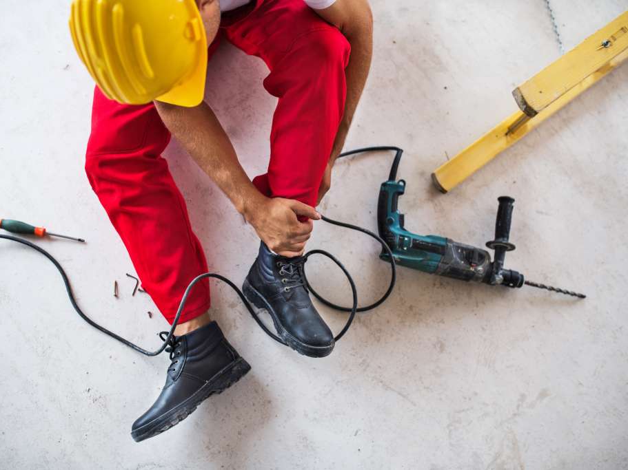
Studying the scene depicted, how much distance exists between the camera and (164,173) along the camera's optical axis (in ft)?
3.47

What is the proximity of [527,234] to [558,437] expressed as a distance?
0.60 meters

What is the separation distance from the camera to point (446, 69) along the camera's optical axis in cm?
136

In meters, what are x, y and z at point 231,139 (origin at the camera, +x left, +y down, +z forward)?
(0.26, -0.30, 1.25)

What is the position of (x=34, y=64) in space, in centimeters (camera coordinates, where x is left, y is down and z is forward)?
(89, -54, 125)

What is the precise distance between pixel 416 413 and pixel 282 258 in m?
0.59

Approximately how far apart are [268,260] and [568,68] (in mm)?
999

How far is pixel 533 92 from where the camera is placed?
1.12 meters

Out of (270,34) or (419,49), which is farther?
(419,49)

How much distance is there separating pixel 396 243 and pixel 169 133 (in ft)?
2.31

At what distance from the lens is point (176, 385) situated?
3.26 feet

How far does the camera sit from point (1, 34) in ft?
4.13

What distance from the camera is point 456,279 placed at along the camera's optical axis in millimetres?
1228

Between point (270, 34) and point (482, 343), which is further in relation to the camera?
point (482, 343)

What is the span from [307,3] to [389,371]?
3.20 ft

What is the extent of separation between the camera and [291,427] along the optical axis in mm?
1107

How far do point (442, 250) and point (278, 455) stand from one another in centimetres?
73

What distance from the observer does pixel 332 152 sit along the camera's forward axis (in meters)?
1.04

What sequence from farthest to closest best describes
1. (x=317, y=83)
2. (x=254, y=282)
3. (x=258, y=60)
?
(x=258, y=60) > (x=254, y=282) > (x=317, y=83)

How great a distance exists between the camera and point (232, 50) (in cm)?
129

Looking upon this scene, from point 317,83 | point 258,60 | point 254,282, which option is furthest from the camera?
point 258,60

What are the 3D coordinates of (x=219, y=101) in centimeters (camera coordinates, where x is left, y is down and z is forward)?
(30, -43, 127)

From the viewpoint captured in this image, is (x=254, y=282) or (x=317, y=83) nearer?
(x=317, y=83)
